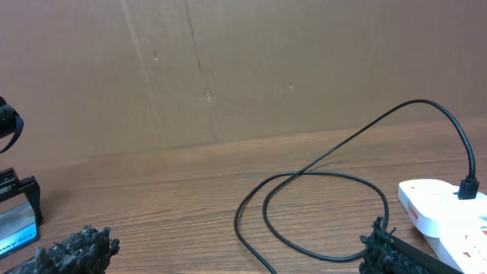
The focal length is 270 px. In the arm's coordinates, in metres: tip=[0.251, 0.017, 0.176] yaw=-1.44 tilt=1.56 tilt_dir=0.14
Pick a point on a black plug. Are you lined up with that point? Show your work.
Black plug: pixel (468, 188)
Spot straight below the gripper: below the image
Error right in the image ≈ 0.209 m
Error up in the image ≈ 0.150 m
Image right, in the arm's axes = (cos(yaw), sin(yaw)) = (cos(-1.44), sin(-1.44)) = (0.130, -0.991)
Image up, in the arm's axes = (-sin(yaw), cos(yaw)) = (0.991, 0.130)
Move = error right × image right + error up × image up = 0.209 × (0.130, -0.991) + 0.150 × (0.991, 0.130) = (0.176, -0.188) m
Target = tip + move = (0.251, 0.017) + (0.176, -0.188) = (0.427, -0.171) m
Length of the move = √(0.176² + (-0.188)²) = 0.258 m
Lined up (within 0.02 m)? 0.258 ≥ 0.02, so no
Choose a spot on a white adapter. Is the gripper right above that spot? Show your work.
White adapter: pixel (453, 221)
Spot straight below the gripper: below the image
Error right in the image ≈ 0.188 m
Error up in the image ≈ 0.135 m
Image right, in the arm's axes = (cos(yaw), sin(yaw)) = (cos(-1.44), sin(-1.44)) = (0.130, -0.991)
Image up, in the arm's axes = (-sin(yaw), cos(yaw)) = (0.991, 0.130)
Move = error right × image right + error up × image up = 0.188 × (0.130, -0.991) + 0.135 × (0.991, 0.130) = (0.158, -0.169) m
Target = tip + move = (0.251, 0.017) + (0.158, -0.169) = (0.409, -0.152) m
Length of the move = √(0.158² + (-0.169)²) = 0.231 m
Lined up (within 0.02 m)? 0.231 ≥ 0.02, so no
